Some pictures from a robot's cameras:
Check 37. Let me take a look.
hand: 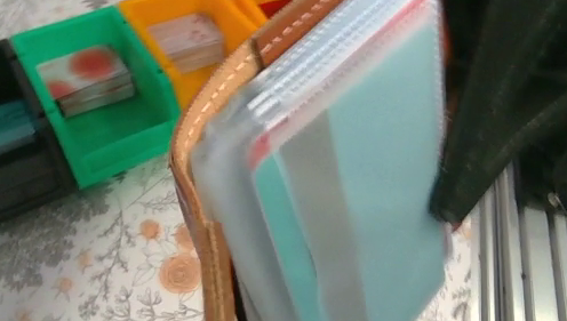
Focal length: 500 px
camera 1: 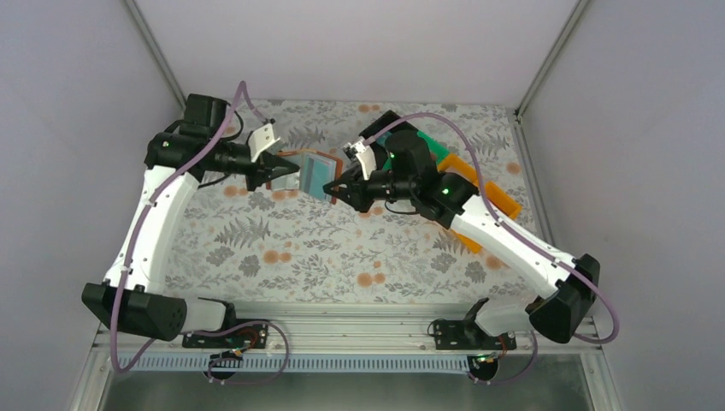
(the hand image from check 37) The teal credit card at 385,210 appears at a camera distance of 11.9 cm.
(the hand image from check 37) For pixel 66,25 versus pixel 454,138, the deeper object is pixel 66,25.
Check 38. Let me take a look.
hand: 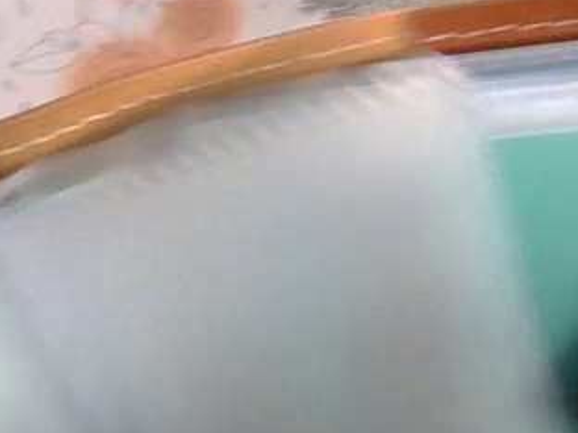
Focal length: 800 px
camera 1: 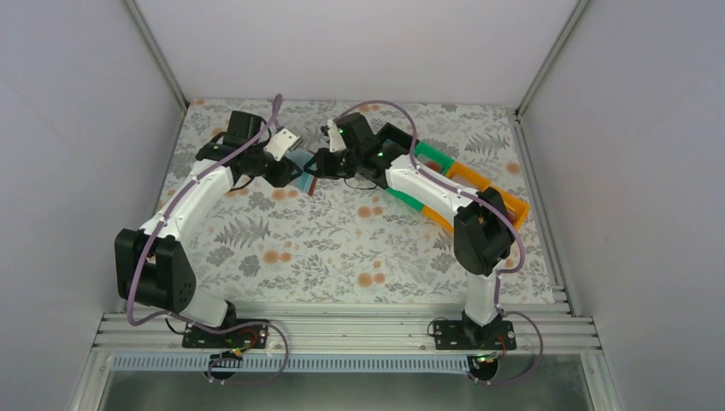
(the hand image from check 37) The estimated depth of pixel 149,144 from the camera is 48.8 cm.
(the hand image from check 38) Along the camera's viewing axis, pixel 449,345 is 8.4 cm out.
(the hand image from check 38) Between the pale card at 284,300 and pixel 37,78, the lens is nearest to the pale card at 284,300.
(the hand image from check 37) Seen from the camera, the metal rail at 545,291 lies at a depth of 48.5 cm.
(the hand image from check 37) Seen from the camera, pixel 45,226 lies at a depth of 45.5 cm.
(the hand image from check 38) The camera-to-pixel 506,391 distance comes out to 8.7 cm.
